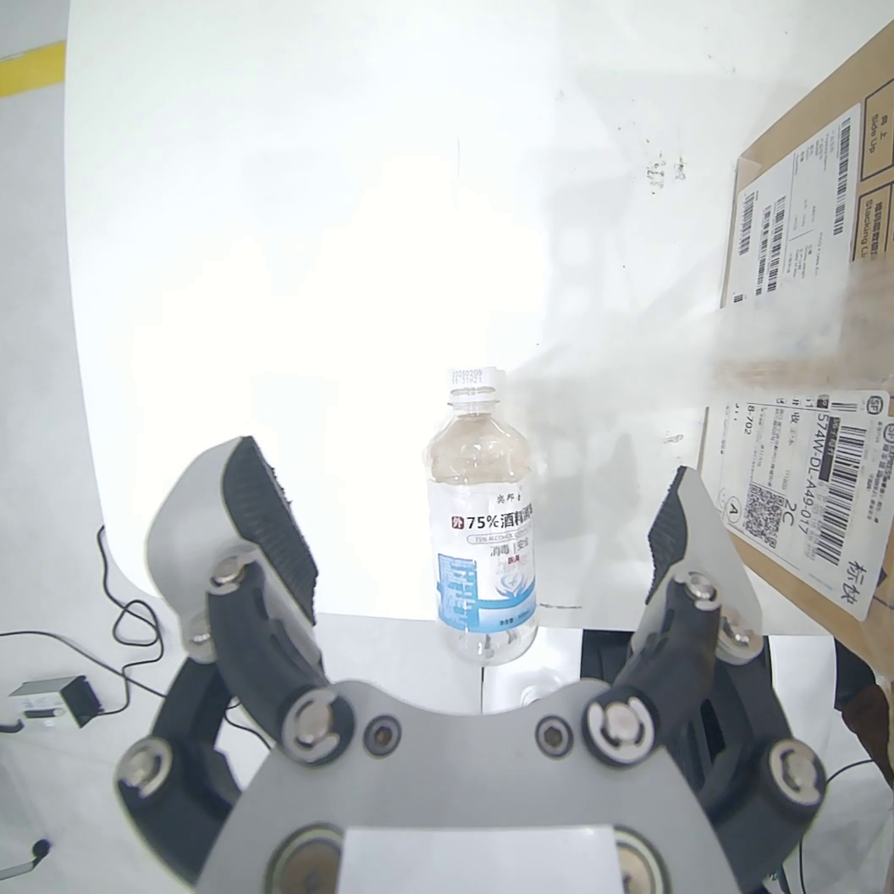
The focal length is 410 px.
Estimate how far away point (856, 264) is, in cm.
14.6
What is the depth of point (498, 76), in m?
0.234
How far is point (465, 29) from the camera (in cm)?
22.9
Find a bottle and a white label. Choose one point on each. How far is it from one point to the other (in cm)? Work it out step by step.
Bottle: pixel (477, 460), depth ≈ 21.4 cm
White label: pixel (482, 526), depth ≈ 21.5 cm
Gap in the image plane ≈ 3.5 cm
Depth gap = 21.5 − 21.4 = 0.1 cm
Straight-line distance = √(gap in the image plane² + depth gap²) = √(3.5² + 0.1²) = 3.5 cm
